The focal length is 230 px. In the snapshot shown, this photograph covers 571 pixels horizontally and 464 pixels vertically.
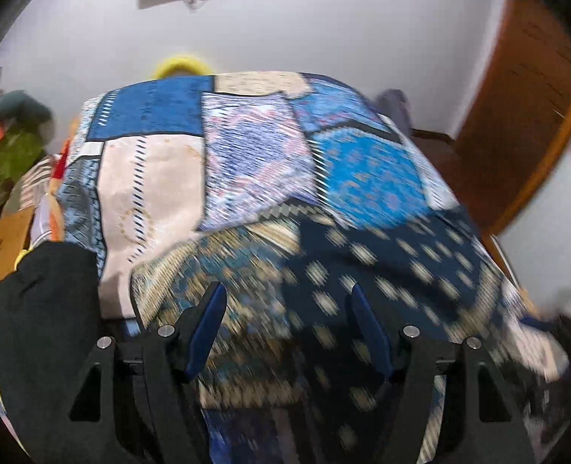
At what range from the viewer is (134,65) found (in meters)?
0.674

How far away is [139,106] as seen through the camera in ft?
0.930

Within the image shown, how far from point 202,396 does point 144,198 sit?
0.250 metres

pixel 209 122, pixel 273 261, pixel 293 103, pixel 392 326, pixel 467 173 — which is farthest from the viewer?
pixel 467 173

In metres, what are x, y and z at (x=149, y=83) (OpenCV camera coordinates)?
(-0.260, -0.279, 0.311)

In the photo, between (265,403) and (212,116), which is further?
(212,116)

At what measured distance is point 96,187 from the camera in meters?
0.226

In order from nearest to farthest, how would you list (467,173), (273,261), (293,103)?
(273,261)
(293,103)
(467,173)

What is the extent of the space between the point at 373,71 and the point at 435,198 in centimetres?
110.7

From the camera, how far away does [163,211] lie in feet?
0.931

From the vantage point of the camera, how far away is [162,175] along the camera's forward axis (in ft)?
0.921

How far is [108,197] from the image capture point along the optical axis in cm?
23.6

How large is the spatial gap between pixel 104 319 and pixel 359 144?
16.84 inches

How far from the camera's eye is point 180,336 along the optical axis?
0.072 metres

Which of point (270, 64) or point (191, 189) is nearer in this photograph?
point (191, 189)

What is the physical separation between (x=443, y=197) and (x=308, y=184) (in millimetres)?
299

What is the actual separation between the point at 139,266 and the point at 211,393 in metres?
0.157

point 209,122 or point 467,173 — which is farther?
point 467,173

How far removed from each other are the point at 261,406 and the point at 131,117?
411 mm

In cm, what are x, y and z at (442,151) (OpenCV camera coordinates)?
(127.7, -65.1, 147.1)

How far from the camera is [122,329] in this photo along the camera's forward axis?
0.192m

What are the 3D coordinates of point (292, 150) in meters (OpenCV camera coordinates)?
(0.010, -0.123, 0.333)

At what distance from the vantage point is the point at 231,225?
9.11 inches
